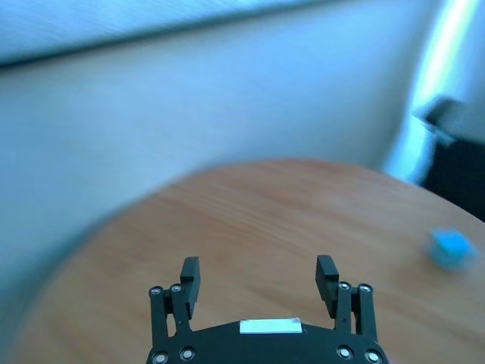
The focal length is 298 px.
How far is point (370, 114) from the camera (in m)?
0.962
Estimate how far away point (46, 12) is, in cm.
31.2
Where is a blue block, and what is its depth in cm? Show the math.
Position in the image: (451, 247)
Edge pixels: (436, 264), (462, 233)
Apparent size = sqrt((462 - 436)**2 + (264 - 233)**2) = 40 px
Real size ~ 4.6 cm
Distance from the camera = focal length * real size / apparent size = 298 * 4.6 / 40 = 34.3 cm
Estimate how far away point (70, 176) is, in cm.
41.9
